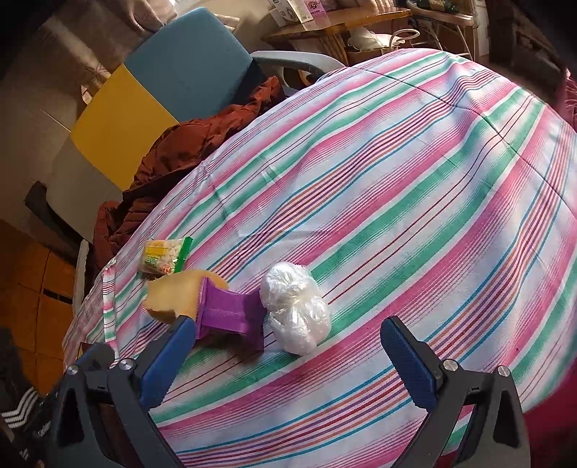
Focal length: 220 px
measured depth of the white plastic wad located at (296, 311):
147 mm.
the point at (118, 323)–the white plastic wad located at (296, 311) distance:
347 mm.
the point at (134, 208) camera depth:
438 mm.
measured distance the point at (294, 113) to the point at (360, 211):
209 mm.
